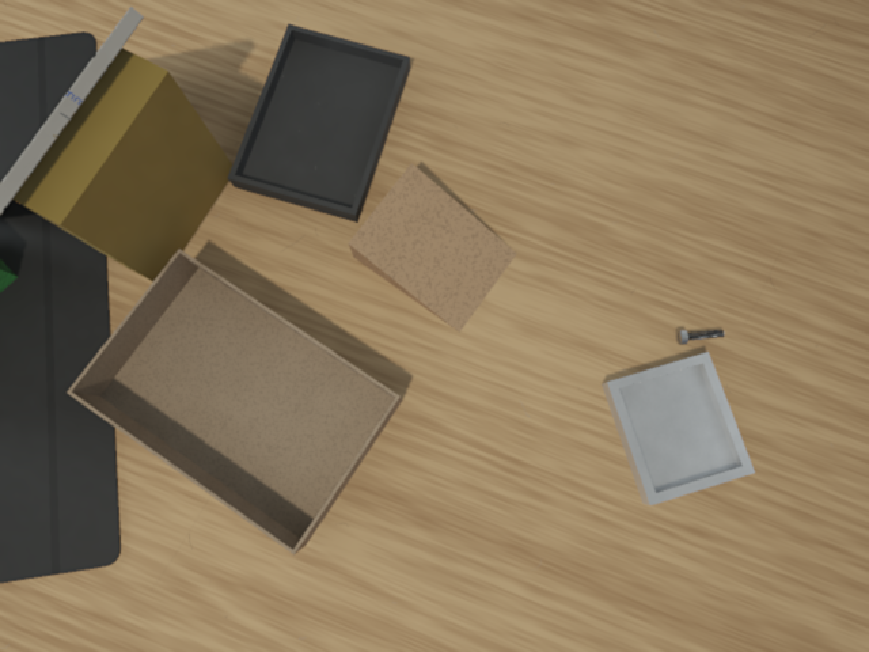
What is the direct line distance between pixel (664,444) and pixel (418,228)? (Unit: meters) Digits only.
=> 0.235
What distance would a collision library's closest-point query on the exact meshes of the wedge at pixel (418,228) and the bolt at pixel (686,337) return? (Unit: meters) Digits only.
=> 0.131
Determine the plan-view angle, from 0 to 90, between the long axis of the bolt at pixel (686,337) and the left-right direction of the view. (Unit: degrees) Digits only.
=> 5
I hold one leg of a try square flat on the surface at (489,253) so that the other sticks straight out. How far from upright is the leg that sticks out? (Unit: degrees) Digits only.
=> 19
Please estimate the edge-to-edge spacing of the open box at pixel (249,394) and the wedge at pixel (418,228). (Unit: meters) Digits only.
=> 0.066
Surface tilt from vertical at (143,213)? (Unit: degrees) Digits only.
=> 0
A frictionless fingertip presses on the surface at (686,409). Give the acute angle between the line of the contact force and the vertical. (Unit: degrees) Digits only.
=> 0
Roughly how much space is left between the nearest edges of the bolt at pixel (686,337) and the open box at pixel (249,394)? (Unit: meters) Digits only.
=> 0.208
